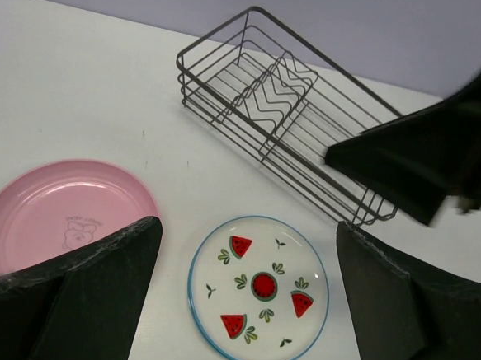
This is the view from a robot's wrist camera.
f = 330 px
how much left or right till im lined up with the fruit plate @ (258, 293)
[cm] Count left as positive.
-0.3

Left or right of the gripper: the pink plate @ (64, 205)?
left

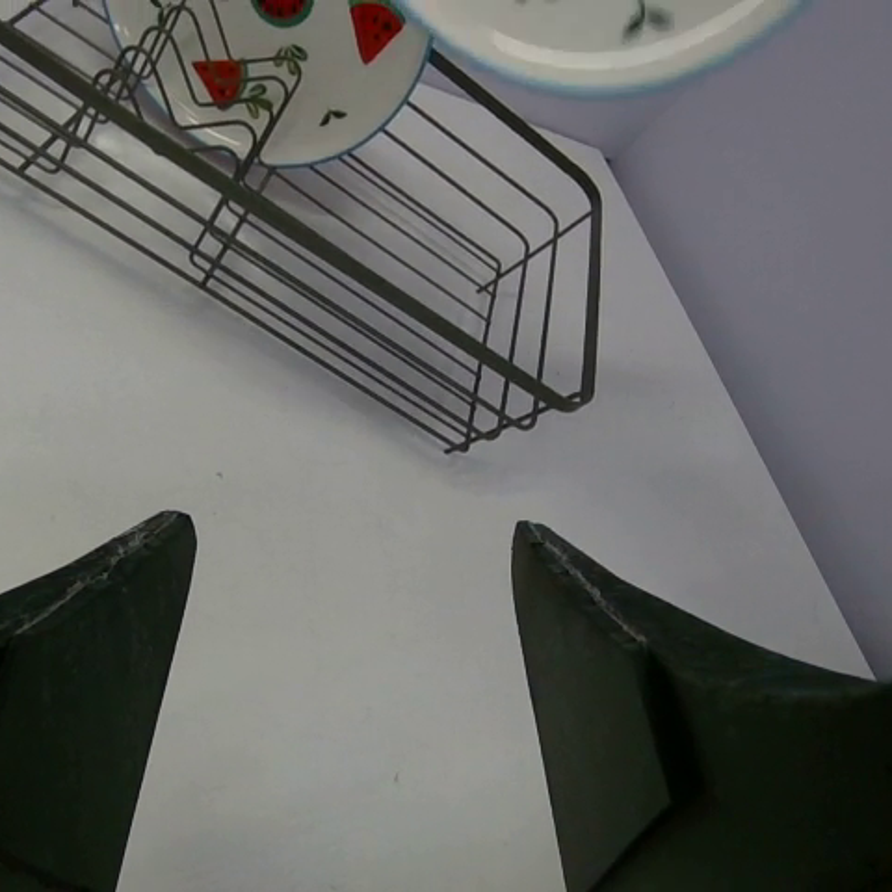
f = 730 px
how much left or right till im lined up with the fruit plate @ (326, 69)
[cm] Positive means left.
3.0

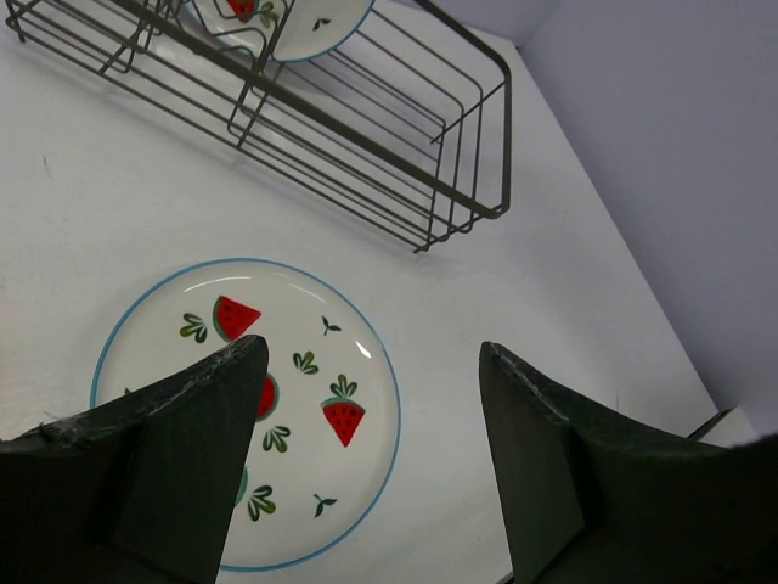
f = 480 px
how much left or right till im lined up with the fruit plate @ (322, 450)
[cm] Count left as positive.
4.1

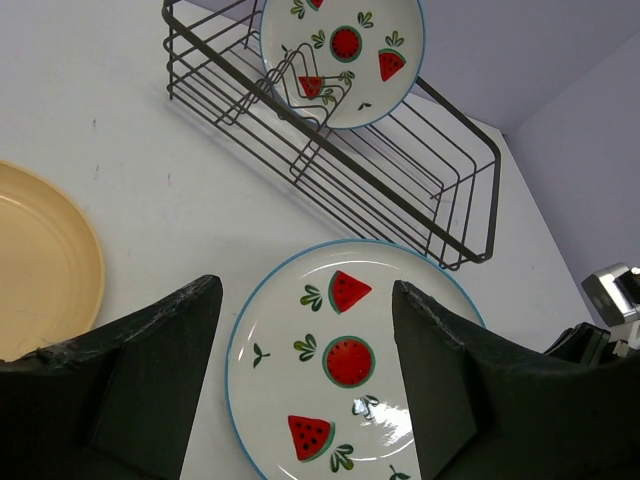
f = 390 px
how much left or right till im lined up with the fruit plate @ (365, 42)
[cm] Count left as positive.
-5.8

